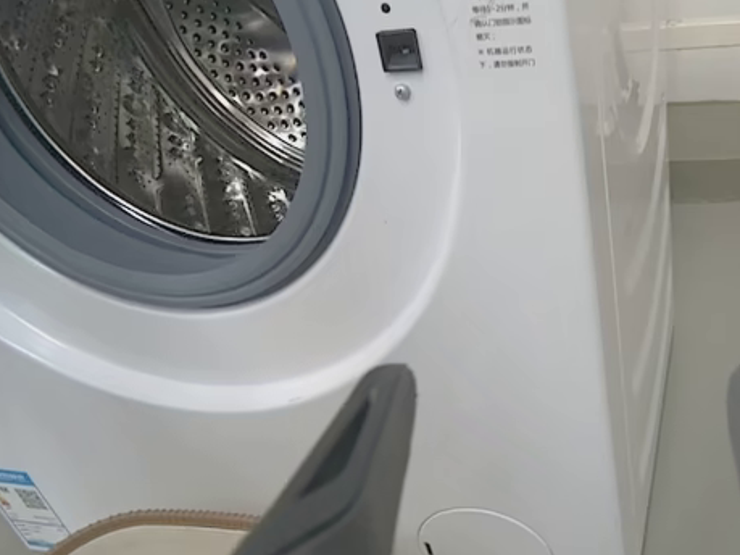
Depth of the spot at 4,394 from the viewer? ~67.3 centimeters
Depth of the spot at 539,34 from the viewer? ~35.8 centimeters
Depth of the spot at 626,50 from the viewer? ~49.1 centimeters
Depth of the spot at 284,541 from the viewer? ~7.7 centimeters
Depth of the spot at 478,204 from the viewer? ~42.0 centimeters
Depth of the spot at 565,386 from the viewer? ~46.5 centimeters
